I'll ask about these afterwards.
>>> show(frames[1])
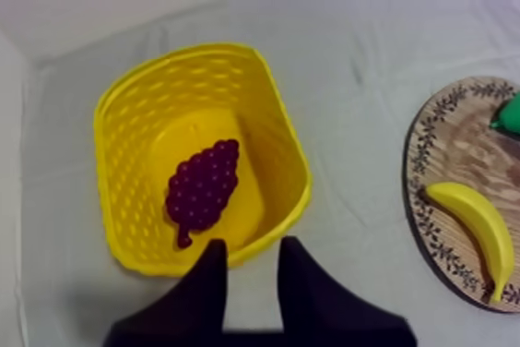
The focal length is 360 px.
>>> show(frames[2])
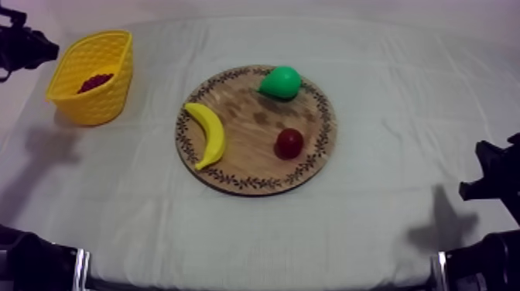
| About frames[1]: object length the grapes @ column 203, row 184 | 11.7cm |
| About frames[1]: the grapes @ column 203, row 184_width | 6.8cm |
